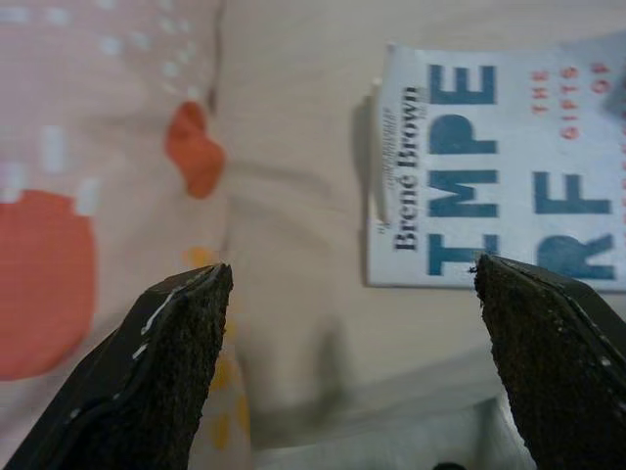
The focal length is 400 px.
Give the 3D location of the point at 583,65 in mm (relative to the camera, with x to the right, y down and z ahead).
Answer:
(151, -97, 224)

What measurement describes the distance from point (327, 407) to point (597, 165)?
0.672 feet

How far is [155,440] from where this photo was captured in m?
0.066

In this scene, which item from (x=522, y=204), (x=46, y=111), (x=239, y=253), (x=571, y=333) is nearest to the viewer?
(x=571, y=333)

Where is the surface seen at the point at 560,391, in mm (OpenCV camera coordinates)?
(43, 27, 69)

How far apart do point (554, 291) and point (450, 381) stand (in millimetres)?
184

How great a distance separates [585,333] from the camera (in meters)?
0.065

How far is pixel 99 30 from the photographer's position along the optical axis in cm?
16.8

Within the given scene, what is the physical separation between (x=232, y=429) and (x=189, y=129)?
0.466 ft

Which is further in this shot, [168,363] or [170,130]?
[170,130]

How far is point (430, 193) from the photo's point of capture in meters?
0.234

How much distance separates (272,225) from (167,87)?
0.105m

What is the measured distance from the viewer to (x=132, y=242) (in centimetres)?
15.0

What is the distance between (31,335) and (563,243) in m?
0.246

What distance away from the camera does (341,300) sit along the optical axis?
0.784 ft

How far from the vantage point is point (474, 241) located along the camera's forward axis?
8.93 inches

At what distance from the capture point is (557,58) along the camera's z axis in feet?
0.750

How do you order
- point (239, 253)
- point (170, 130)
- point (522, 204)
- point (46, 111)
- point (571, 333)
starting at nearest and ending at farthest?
1. point (571, 333)
2. point (46, 111)
3. point (170, 130)
4. point (522, 204)
5. point (239, 253)

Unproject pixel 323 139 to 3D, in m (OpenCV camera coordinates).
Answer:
(0.005, -0.064, 0.267)

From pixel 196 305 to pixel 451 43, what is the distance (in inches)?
10.59

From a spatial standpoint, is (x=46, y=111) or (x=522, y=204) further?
(x=522, y=204)

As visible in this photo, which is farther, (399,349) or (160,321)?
(399,349)

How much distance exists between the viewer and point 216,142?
0.229m
